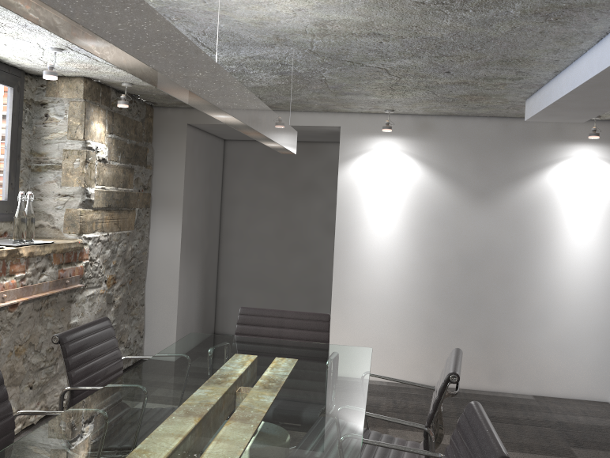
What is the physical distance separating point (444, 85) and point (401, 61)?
75cm

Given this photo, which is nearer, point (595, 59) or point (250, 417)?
point (250, 417)

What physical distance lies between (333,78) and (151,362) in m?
2.13

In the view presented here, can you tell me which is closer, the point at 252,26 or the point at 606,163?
the point at 252,26

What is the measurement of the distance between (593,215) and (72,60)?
3964 millimetres

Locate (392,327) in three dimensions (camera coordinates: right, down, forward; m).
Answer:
(0.70, 0.79, 5.69)

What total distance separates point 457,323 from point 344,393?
325 centimetres

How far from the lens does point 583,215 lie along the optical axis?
216 inches

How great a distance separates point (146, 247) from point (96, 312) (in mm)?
1060

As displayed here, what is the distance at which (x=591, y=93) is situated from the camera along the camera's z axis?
11.7 ft

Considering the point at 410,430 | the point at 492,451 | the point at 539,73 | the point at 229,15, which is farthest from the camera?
the point at 410,430

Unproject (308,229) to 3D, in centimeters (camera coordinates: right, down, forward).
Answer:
(3, 0, 712)

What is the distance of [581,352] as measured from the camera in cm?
553

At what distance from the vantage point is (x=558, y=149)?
5.50 m

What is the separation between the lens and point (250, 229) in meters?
7.19

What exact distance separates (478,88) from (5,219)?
304 cm

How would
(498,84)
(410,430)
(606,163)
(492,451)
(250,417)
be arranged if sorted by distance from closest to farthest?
1. (492,451)
2. (250,417)
3. (498,84)
4. (410,430)
5. (606,163)

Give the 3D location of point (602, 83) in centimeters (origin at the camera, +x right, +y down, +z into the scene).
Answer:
(137, -67, 328)

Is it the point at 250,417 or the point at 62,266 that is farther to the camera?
the point at 62,266

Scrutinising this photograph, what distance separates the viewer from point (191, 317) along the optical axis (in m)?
6.36

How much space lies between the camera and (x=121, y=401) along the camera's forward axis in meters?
2.28

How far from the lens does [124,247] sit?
5.32 metres

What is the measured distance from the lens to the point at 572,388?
5542 millimetres
